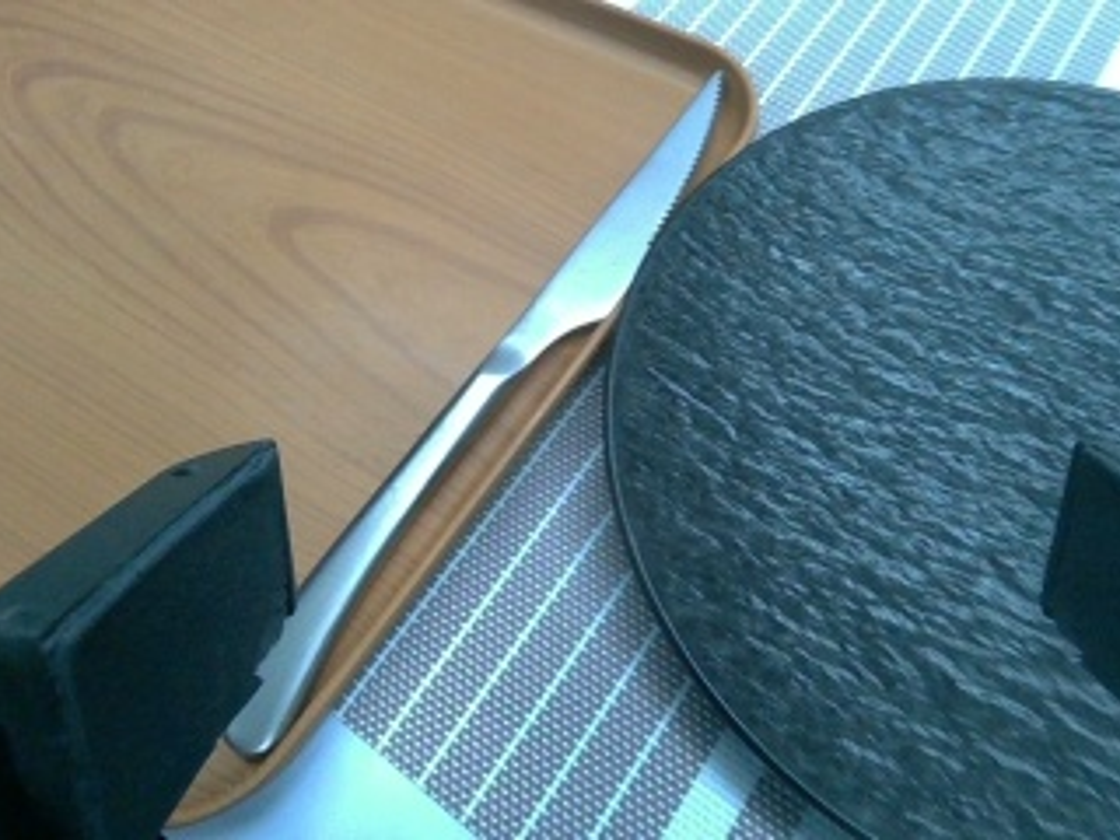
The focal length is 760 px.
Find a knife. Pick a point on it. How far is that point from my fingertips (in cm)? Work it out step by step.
Where the fingertips would meet: at (653, 463), depth ≈ 11.2 cm
Knife: at (575, 302), depth ≈ 21.5 cm
Forward = object depth - fingertip depth = 21.5 - 11.2 = 10.3 cm
Right of the fingertips ≈ -1.4 cm
Down from the fingertips ≈ -3.9 cm
Total distance = √(forward² + right² + down²) = √(10.3² + (-1.4)² + (-3.9)²) = 11.1 cm
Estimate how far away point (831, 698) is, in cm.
15.5
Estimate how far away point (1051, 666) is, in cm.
15.9
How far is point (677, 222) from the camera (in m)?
0.20
